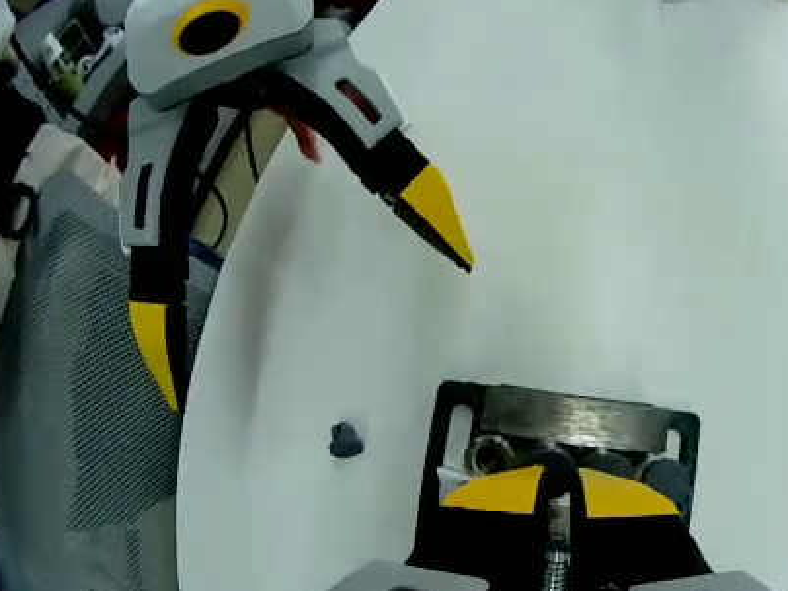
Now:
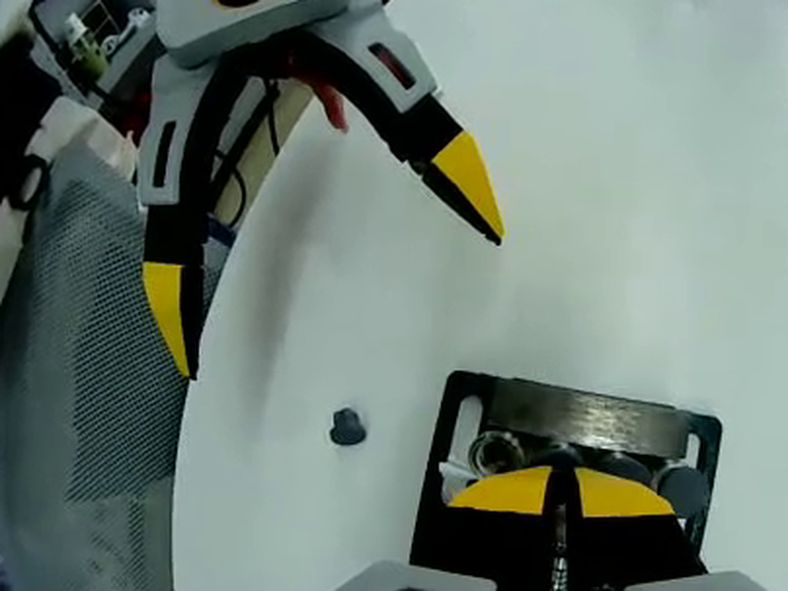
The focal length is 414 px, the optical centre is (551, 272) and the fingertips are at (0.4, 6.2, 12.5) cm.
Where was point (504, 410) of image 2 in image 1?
[493, 415]
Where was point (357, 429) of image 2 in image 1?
[355, 441]
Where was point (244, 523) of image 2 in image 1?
[247, 539]
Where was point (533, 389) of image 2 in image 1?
[520, 394]
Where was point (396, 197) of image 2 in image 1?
[372, 220]
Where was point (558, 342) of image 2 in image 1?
[539, 349]
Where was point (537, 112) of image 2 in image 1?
[504, 128]
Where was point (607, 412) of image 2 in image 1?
[590, 412]
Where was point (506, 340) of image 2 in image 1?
[489, 350]
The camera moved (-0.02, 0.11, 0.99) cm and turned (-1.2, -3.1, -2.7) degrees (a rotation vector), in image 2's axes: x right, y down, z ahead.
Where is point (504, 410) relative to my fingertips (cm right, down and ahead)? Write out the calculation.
Match in image 1: (493, 415)
Lens distortion: small
Corrected for the turn = (493, 415) rotated by (1.2, 3.1, 2.7) degrees = (510, 402)
Shift in y = 402 - 410 = -8 px, too small to triangulate
Depth: about 15.4 cm
Right of the camera: about -1.8 cm
Down from the camera: about 5.4 cm
From the fingertips = (right, down, depth) - fingertips = (-1.8, 5.4, 15.4) - (0.4, 6.2, 12.5) = (-2.2, -0.8, 2.9) cm
Would closing now pinch that exact spot? no
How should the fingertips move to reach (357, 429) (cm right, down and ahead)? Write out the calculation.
Match in image 1: (355, 441)
Lens distortion: too large to triangulate
Depth: about 17.9 cm
Right of the camera: about -9.6 cm
Down from the camera: about 7.8 cm
From the fingertips = (right, down, depth) - fingertips = (-9.6, 7.8, 17.9) - (0.4, 6.2, 12.5) = (-10.0, 1.6, 5.4) cm
Would closing now pinch that exact spot? no
